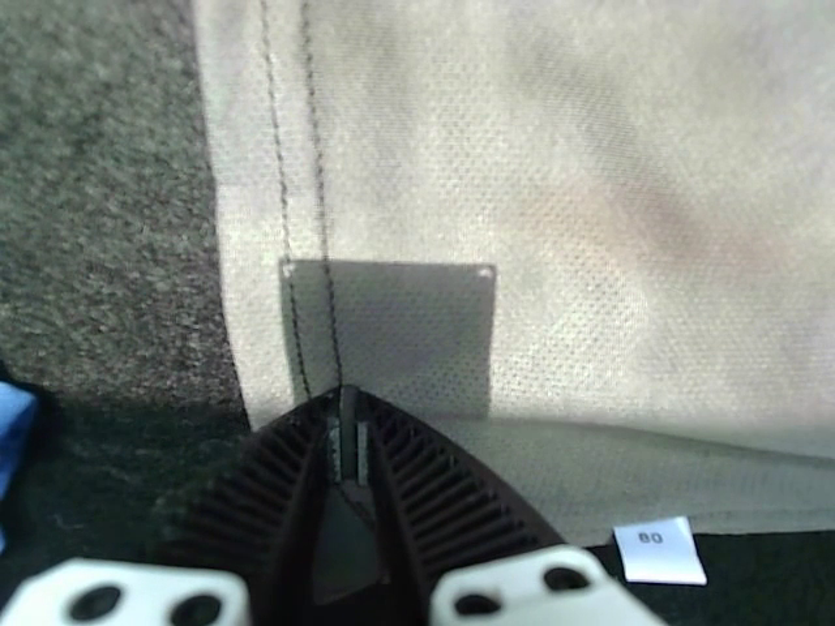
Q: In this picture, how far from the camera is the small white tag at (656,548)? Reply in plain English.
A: The estimated depth of the small white tag at (656,548) from the camera is 14.1 cm.
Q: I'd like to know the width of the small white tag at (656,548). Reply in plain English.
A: The true width of the small white tag at (656,548) is 1.9 cm.
